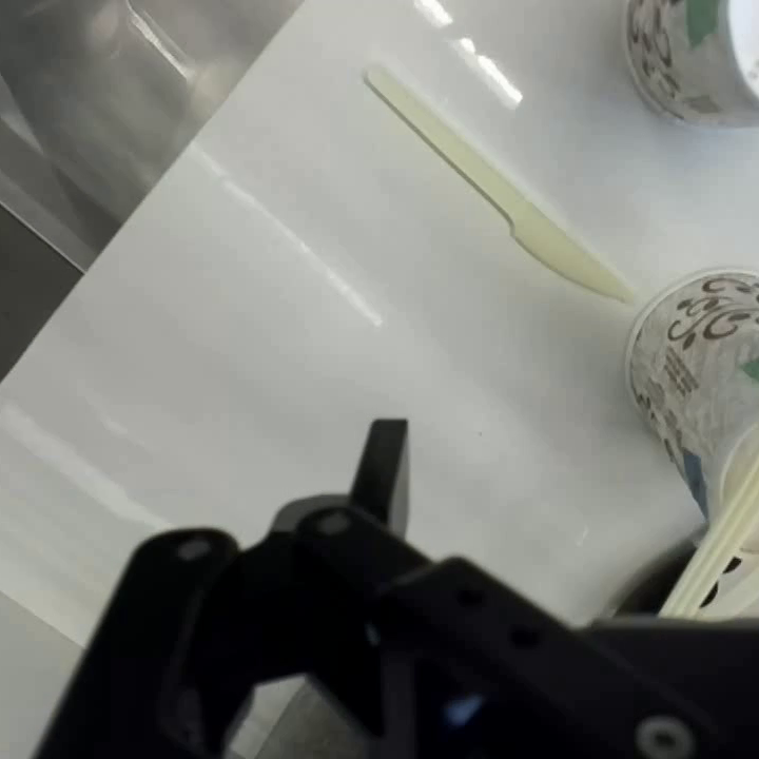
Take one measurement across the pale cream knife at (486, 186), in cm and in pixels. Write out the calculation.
Actual size ≈ 14.1 cm
Edges: (366, 79), (610, 297)
Size in pixels = √((610 - 366)² + (297 - 79)²) = 327 px
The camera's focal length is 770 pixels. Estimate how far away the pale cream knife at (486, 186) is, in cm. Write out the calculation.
Depth = focal length · actual size / size in pixels = 770 · 14.1 / 327 = 33.2 cm
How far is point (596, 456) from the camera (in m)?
0.384
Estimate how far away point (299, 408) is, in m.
0.382
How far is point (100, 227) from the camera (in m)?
0.352
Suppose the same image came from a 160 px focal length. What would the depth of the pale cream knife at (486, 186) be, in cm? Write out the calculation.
Depth = focal length · actual size / size in pixels = 160 · 14.1 / 327 = 6.9 cm
